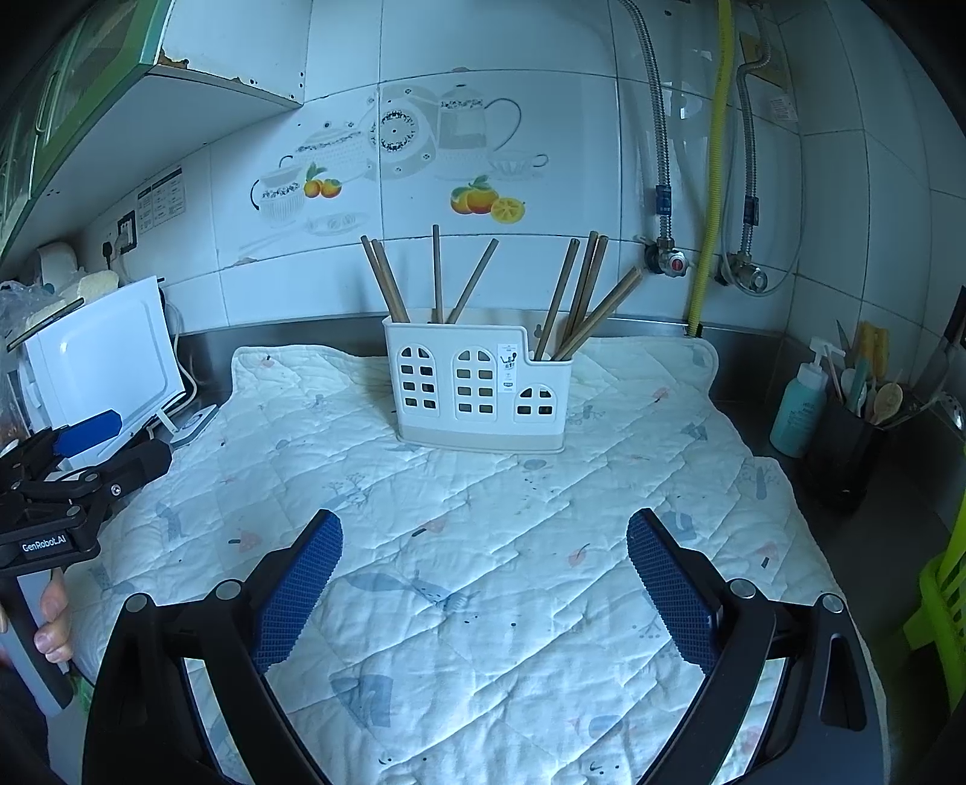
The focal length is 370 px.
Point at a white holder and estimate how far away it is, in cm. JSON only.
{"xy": [468, 383], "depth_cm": 37.2}
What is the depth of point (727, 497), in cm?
30.9
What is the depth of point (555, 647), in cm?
20.6
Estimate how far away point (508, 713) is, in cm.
16.6
